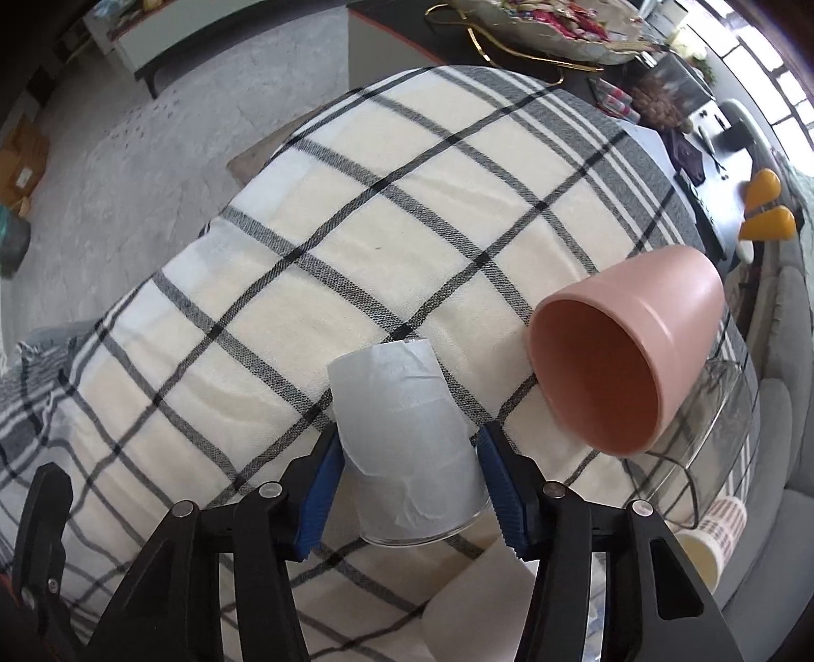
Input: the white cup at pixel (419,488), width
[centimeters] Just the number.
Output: 4.3
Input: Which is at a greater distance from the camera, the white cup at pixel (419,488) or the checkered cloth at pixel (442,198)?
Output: checkered cloth
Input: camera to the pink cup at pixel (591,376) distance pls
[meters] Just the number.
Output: 0.127
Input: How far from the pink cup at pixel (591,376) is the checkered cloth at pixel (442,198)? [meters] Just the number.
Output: 0.112
